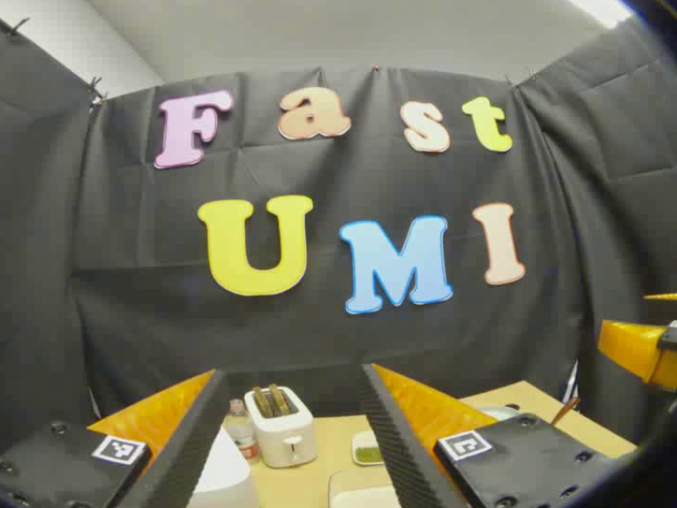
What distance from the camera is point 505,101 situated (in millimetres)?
1068

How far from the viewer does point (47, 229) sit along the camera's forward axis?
2.152ft

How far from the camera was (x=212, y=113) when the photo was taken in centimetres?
94.0

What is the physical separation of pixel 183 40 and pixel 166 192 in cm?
230.2

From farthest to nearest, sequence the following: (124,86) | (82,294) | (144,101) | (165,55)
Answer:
(165,55)
(124,86)
(144,101)
(82,294)

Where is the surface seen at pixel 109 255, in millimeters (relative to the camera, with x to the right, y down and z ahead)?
(-791, 18, 821)

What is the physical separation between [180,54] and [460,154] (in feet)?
9.13

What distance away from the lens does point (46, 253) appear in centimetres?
64.6

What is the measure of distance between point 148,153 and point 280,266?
2.293 ft

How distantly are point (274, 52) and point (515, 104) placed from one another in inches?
88.63

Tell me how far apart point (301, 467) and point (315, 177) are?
96.7 centimetres

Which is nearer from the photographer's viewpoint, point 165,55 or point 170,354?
point 170,354

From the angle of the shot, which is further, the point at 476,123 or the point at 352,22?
the point at 352,22

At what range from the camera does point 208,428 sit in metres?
0.11

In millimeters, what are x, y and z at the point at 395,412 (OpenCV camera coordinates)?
(28, 79, 114)

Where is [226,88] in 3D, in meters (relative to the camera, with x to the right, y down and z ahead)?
(-0.424, -0.761, 0.969)

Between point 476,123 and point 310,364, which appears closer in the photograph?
point 310,364

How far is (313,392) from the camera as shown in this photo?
91.5 cm

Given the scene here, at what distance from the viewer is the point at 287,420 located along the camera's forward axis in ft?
1.91

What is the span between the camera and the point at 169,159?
90.3 centimetres

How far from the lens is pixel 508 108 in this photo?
1.06m

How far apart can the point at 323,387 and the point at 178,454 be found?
0.95 meters

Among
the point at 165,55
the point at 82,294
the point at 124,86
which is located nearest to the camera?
the point at 82,294
